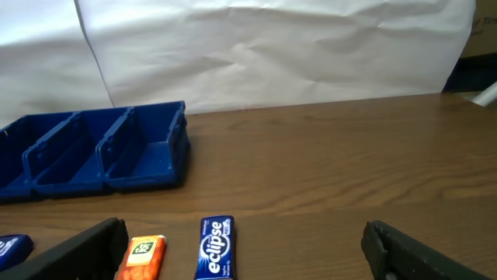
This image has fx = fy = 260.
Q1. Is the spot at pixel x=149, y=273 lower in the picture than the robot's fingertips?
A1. Yes.

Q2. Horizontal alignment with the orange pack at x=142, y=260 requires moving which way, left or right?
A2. Pretty sure it's left.

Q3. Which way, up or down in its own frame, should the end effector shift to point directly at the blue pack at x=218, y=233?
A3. Move down.

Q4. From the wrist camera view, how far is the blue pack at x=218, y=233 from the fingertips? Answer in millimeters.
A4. It's 191 millimeters.

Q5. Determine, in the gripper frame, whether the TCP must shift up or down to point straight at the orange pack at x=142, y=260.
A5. Move down.

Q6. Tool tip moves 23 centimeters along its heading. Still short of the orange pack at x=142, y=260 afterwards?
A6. no

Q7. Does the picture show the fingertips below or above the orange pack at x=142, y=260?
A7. In the picture, the fingertips are above the orange pack at x=142, y=260.

